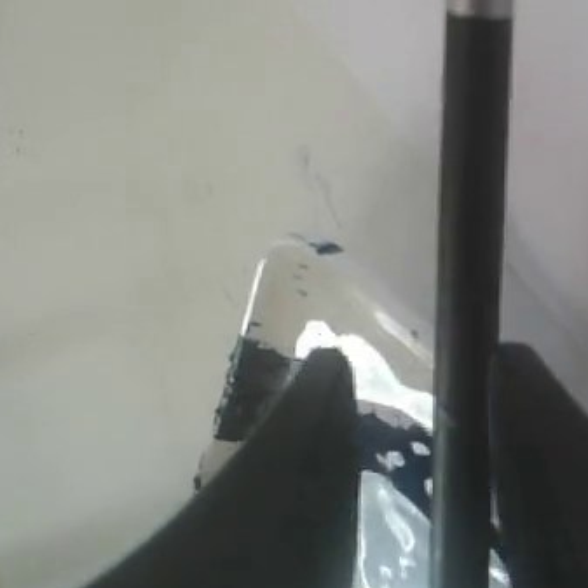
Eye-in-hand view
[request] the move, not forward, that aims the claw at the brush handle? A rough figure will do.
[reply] 1cm right, 2cm up.
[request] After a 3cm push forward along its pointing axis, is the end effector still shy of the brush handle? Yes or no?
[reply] No.
